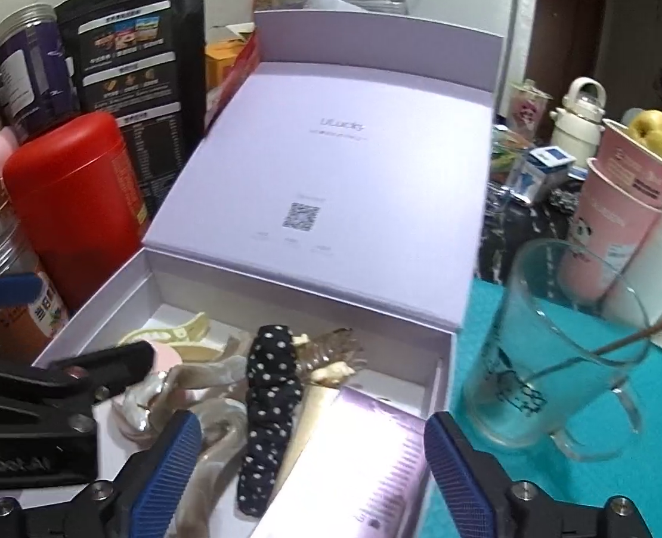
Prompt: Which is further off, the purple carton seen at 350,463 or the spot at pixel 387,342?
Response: the spot at pixel 387,342

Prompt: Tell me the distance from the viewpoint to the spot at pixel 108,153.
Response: 21.2cm

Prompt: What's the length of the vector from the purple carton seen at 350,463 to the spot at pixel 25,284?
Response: 19.5cm

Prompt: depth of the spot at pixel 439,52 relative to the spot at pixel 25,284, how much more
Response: 11.2cm

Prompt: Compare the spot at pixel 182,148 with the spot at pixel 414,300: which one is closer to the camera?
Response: the spot at pixel 414,300

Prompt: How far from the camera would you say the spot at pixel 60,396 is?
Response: 8.1cm

